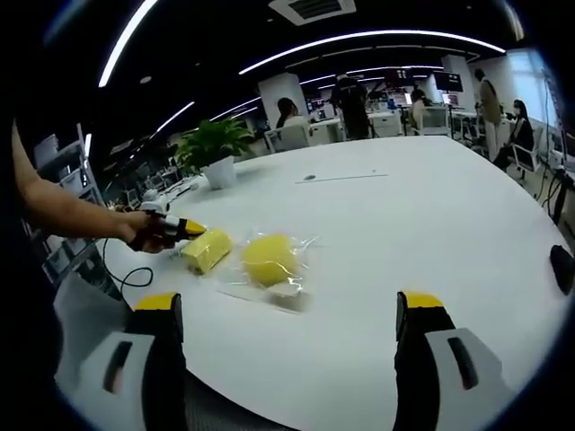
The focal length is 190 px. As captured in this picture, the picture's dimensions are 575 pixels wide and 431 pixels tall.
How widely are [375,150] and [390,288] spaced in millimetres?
707

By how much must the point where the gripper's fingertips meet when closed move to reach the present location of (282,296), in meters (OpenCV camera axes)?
(-0.020, 0.049, 0.091)

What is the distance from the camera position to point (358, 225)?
328mm

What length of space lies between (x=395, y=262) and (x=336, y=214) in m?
0.177

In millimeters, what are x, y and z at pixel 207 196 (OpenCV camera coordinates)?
(-372, -76, 808)

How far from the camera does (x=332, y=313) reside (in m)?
0.194

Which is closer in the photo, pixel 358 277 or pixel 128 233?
pixel 358 277

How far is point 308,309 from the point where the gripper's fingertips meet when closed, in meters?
0.103

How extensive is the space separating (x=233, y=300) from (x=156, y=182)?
5763 mm

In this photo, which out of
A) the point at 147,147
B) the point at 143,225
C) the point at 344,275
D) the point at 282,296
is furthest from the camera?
the point at 147,147

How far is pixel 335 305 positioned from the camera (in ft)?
0.667

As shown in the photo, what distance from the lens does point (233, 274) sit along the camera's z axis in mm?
304

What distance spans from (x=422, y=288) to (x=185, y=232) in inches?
17.59

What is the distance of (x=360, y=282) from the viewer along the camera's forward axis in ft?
0.727

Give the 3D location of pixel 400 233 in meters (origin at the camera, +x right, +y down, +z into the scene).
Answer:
(0.182, 0.035, 0.273)

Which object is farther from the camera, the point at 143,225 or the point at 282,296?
the point at 143,225

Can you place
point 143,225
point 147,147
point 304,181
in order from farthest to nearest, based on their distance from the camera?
point 147,147
point 304,181
point 143,225

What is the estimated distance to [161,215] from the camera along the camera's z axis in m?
0.361

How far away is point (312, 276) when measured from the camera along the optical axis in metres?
0.256

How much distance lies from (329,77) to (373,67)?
141.0 centimetres

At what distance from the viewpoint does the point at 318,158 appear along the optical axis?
0.836 m

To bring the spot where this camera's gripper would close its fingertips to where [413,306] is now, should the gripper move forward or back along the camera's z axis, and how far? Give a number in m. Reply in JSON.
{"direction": "back", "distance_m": 0.055}

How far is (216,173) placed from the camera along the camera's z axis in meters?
0.786

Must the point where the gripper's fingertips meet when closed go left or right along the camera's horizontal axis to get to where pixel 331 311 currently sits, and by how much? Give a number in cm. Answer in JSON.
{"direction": "right", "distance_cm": 3.9}

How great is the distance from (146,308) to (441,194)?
19.60 inches

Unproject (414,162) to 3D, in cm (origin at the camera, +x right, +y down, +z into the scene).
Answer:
(42.1, -17.1, 52.1)

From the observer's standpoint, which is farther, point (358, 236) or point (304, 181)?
point (304, 181)
